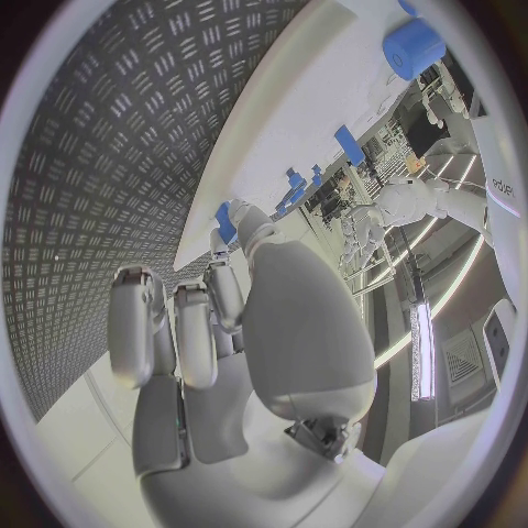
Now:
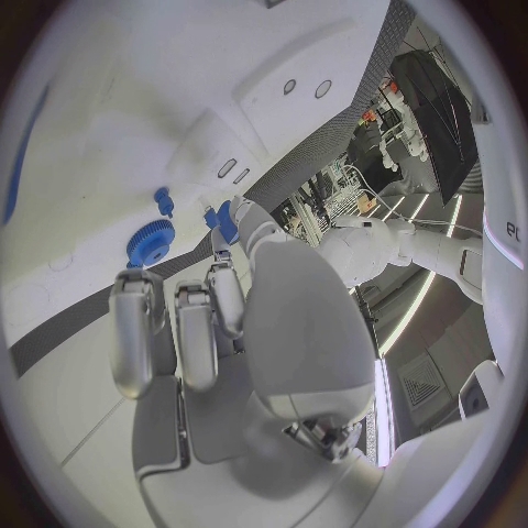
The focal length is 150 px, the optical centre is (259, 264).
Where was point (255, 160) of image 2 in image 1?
hidden
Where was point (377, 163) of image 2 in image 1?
[422, 119]
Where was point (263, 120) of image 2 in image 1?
[355, 132]
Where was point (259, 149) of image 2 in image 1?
hidden
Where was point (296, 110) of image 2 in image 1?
[368, 123]
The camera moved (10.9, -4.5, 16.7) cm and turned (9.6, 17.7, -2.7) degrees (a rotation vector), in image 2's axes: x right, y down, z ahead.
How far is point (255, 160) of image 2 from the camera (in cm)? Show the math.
In image 1: hidden, so can't triangulate
Estimated depth ≈ 17.1 cm
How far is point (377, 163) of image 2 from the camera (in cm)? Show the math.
In image 1: (422, 119)
Lens distortion: too large to triangulate
Estimated depth ≈ 222.0 cm
